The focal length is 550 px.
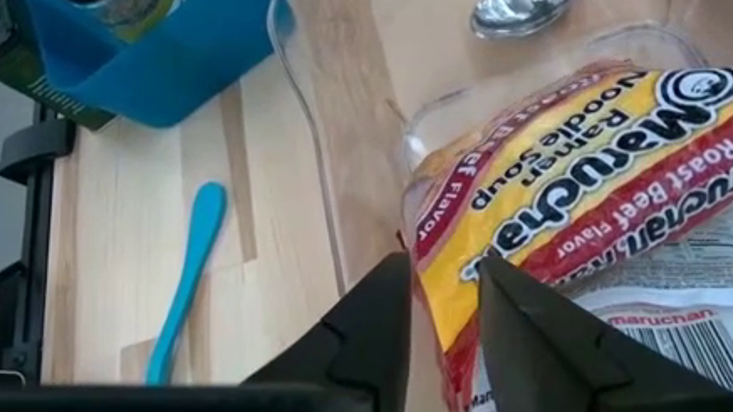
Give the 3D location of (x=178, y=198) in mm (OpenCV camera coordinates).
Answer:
(-107, -5, 319)

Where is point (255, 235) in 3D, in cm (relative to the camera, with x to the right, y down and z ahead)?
(-5.8, 1.5, 29.3)

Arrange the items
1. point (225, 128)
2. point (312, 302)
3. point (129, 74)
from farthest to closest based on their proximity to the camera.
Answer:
point (225, 128)
point (129, 74)
point (312, 302)

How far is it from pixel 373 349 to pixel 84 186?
1.095 feet

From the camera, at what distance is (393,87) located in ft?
0.953

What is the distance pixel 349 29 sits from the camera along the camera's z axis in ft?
1.031

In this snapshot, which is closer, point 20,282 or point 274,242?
point 274,242

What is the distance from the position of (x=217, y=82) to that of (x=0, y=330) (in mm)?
186

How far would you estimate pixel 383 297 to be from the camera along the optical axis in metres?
0.083

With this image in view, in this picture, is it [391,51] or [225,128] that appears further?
[225,128]

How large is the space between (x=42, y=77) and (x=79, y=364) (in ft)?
0.525

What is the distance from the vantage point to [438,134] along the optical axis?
27.2cm

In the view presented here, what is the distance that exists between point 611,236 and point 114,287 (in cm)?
27.0

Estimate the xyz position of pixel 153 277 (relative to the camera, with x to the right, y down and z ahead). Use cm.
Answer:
(-11.6, 3.9, 30.8)

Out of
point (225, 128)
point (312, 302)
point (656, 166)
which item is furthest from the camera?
point (225, 128)

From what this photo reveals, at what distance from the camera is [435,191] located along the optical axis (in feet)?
0.633

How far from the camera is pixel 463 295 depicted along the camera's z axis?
0.522ft

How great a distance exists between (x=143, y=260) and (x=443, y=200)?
0.200 metres

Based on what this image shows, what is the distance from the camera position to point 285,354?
6.8 centimetres

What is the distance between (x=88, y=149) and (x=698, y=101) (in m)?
0.345

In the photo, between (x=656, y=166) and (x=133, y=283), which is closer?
(x=656, y=166)

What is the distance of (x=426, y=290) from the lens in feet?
0.557

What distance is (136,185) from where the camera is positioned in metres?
0.334
